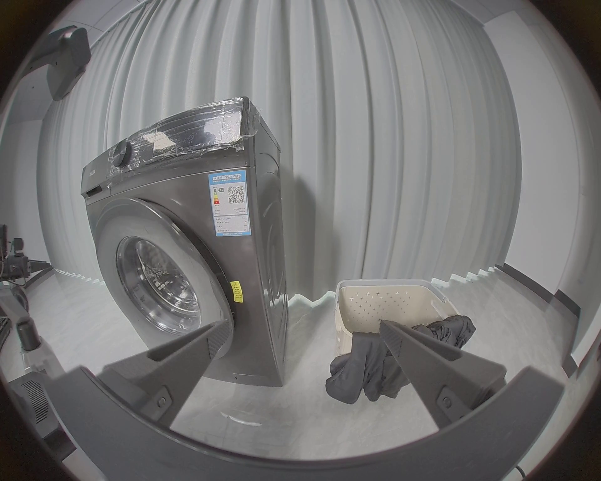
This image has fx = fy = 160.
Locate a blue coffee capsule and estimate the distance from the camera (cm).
not in the image
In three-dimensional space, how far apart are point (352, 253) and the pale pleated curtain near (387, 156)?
around 54.8 centimetres
